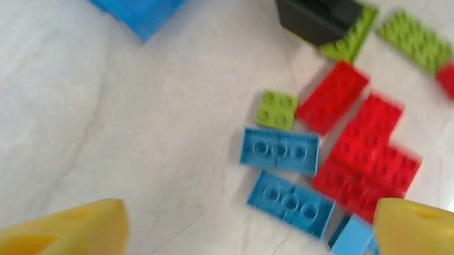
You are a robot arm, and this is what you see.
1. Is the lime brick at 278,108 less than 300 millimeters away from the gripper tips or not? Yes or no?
yes
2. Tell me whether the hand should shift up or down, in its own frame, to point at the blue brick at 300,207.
down
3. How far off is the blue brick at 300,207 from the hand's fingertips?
171 millimeters
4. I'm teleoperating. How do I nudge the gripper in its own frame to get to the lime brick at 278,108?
25 millimeters right, 60 millimeters down, 176 millimeters forward
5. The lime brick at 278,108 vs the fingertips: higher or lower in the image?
higher
